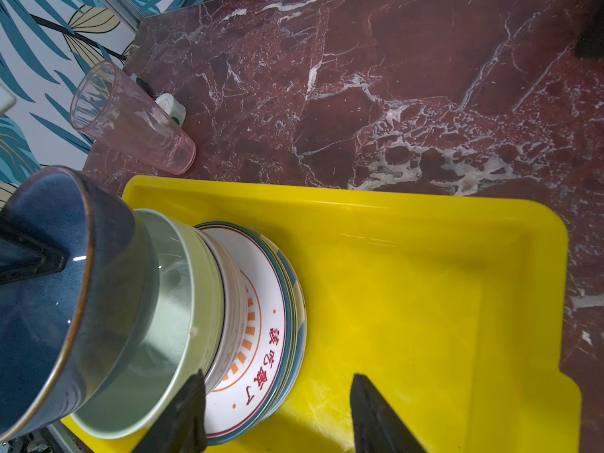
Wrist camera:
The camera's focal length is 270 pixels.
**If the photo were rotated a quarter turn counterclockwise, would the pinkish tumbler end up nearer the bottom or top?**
Bottom

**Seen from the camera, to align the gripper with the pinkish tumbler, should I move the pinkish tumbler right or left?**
Right

